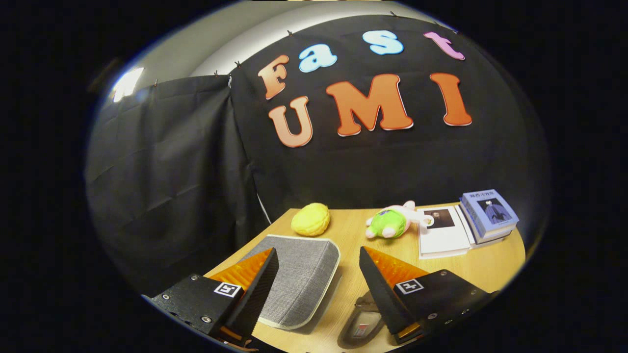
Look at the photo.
Which one is closer to the lens, the point at x=395, y=201 or the point at x=241, y=84, in this image?
point at x=395, y=201
Can you tell how far the point at x=297, y=123 is from the camera in centimetres?
83.9
Find the distance between the point at x=327, y=248 and the camera. Measure in centimetres.
32.0
The point at x=421, y=141 vs the point at x=328, y=281, which is nearer the lens?
point at x=328, y=281
i need the depth for the point at x=444, y=154
Measure in centimetres.
54.5
